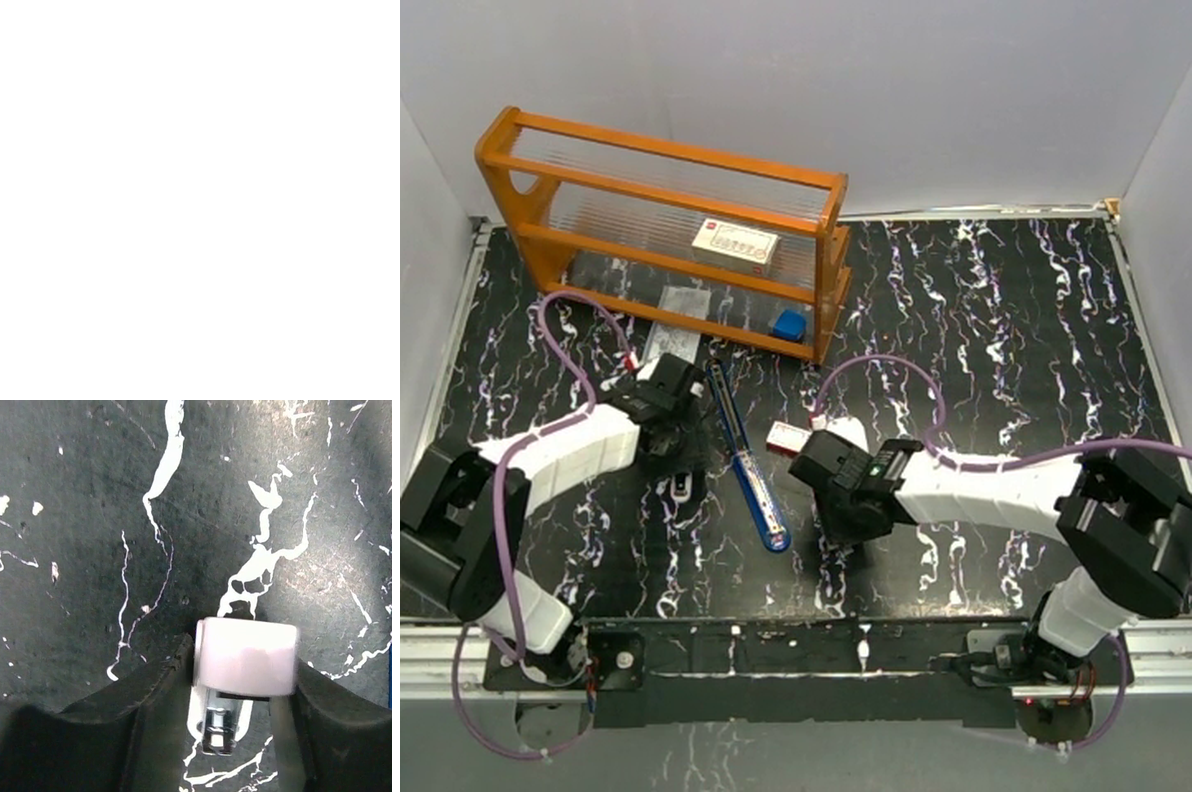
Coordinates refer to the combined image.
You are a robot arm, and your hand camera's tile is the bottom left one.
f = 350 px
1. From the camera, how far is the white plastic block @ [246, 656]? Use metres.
~0.097 metres
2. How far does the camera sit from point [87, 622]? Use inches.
~5.9 inches
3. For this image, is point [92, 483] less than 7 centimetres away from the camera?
no
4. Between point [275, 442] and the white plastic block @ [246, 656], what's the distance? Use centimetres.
~7.3 centimetres
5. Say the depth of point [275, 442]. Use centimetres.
~11.8 centimetres
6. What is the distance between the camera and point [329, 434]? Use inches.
~4.6 inches
